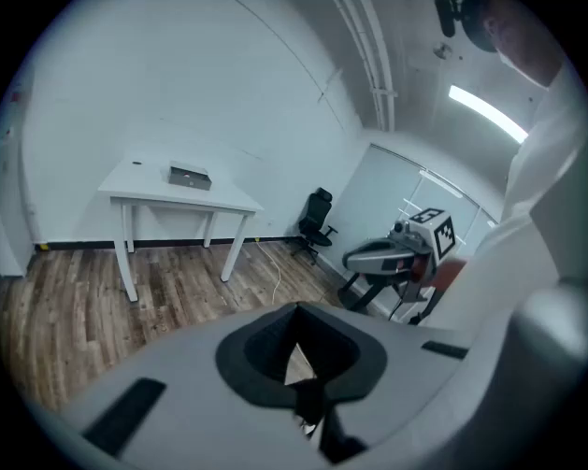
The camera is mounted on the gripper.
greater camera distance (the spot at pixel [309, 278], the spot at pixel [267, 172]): The spot at pixel [309, 278].
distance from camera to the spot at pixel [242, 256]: 5.2 feet.
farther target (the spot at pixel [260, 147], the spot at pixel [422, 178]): The spot at pixel [422, 178].
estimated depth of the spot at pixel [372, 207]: 7.1 feet.
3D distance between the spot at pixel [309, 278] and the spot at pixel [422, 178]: 7.8 feet.
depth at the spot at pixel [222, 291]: 3.5 feet.
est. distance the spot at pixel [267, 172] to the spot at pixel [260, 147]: 1.0 feet.
